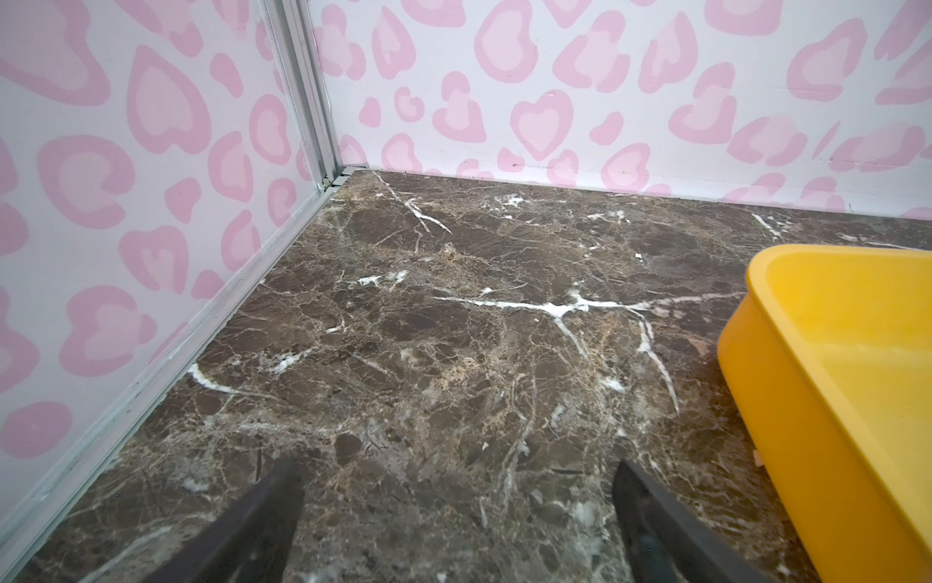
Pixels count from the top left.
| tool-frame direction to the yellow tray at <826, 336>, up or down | Down. |
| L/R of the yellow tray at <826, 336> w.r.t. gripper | Right. |
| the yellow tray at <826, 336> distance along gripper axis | 123mm. |
